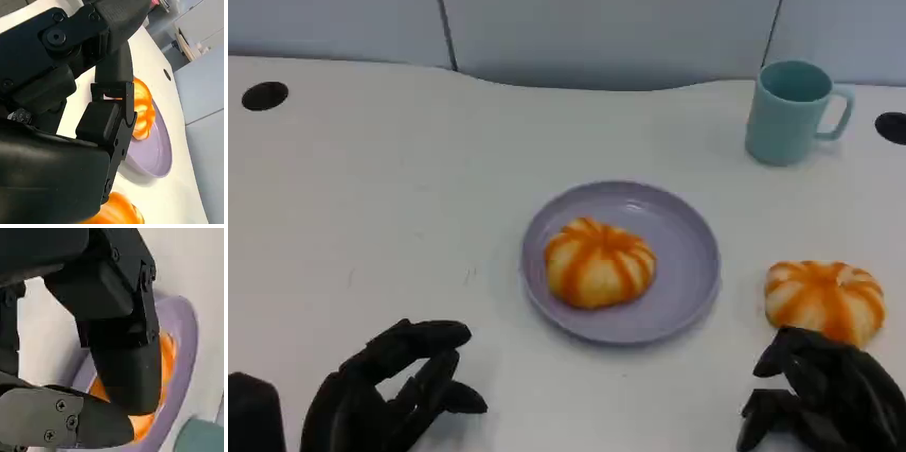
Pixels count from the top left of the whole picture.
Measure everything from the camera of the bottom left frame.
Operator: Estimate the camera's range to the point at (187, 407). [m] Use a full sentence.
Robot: Relative to the camera, the point at (187, 407) sits at a depth of 0.571 m.
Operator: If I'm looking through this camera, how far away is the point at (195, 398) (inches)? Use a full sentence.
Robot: The point at (195, 398) sits 23.1 in from the camera.
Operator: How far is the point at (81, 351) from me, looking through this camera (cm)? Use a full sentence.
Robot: The distance from the camera to the point at (81, 351) is 30.8 cm.
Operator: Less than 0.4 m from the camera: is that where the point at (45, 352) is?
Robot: Yes
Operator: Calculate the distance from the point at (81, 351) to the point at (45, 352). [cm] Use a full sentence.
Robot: The Euclidean distance from the point at (81, 351) to the point at (45, 352) measures 4.2 cm.
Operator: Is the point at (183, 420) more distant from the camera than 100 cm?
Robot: No
